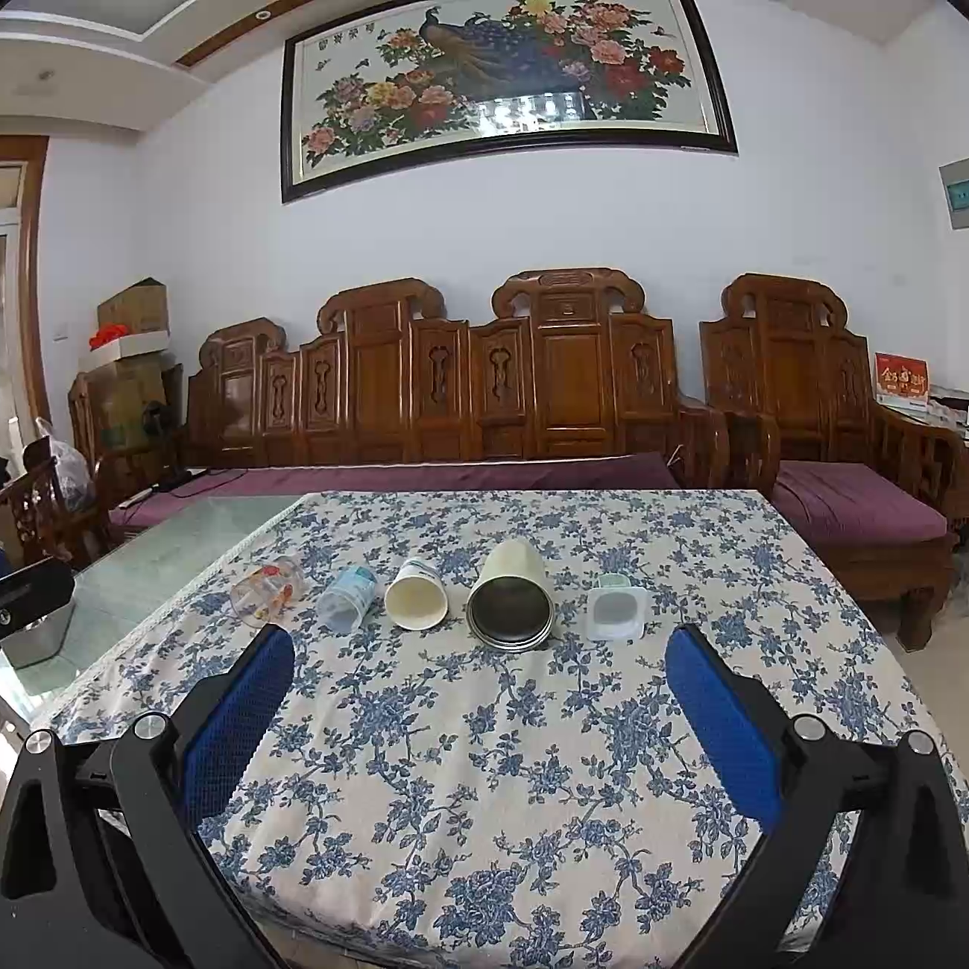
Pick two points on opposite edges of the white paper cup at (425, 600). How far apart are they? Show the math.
Actual size ≈ 7.2 cm
Edge pixels: (392, 581), (445, 613)
Size in the image = sqrt((445 - 392)^2 + (613 - 581)^2) = 62 px
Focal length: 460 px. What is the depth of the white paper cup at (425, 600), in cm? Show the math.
Distance from the camera = focal length * actual size / size in the image = 460 * 7.2 / 62 = 53.4 cm
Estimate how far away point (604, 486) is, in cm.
121.8
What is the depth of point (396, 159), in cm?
138.2
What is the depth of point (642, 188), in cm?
126.4
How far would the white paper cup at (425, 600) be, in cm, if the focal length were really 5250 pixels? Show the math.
Distance from the camera = focal length * actual size / size in the image = 5250 * 7.2 / 62 = 609.7 cm
